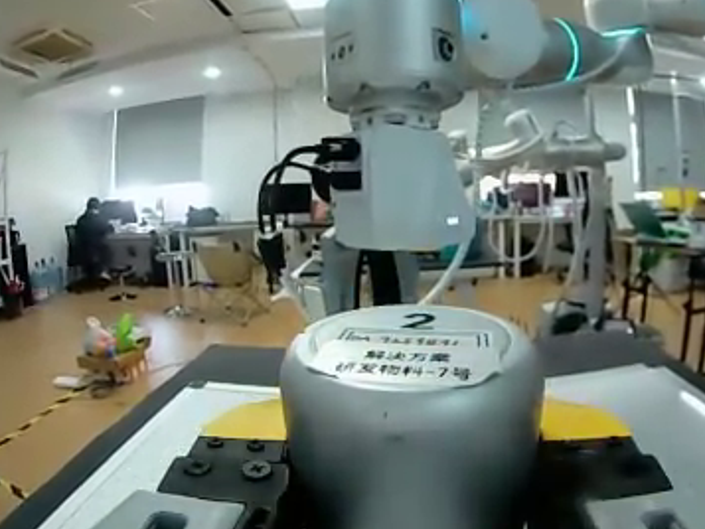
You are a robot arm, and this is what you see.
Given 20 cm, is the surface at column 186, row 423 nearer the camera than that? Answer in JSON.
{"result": false}
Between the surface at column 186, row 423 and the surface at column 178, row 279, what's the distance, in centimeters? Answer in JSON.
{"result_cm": 482.1}
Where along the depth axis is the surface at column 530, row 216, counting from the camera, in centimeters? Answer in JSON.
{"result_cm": 437.9}
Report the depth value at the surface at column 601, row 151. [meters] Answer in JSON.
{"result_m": 1.609}
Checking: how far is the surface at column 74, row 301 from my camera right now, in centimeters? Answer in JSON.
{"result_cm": 399.6}
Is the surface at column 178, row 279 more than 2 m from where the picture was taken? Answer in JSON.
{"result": true}
